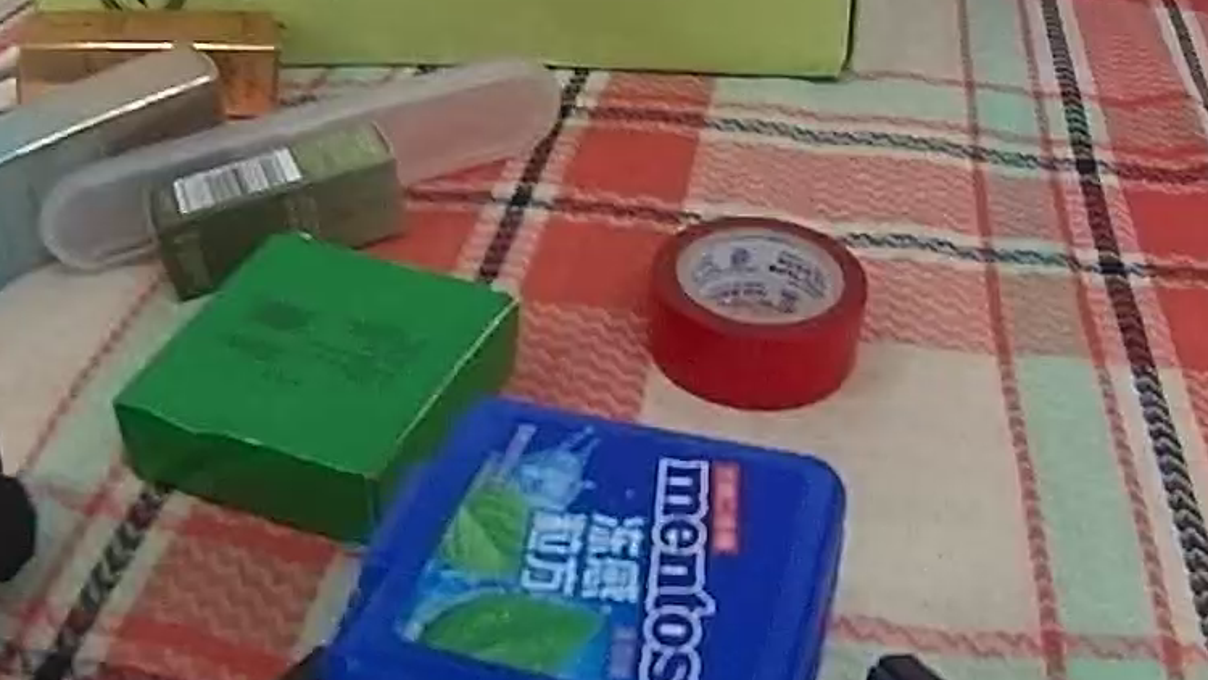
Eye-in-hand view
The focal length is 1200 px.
1. I'd like to know the width of the red tape roll.
Close to 0.044 meters.
2. the depth at the blue tin?
Looks like 0.114 meters.
3. How far off is the red tape roll from whoever took this picture?
I'd estimate 0.246 meters.
4. Report the point-to-point distance between the red tape roll at (756, 308) and the blue tin at (569, 672).
About 0.143 meters apart.
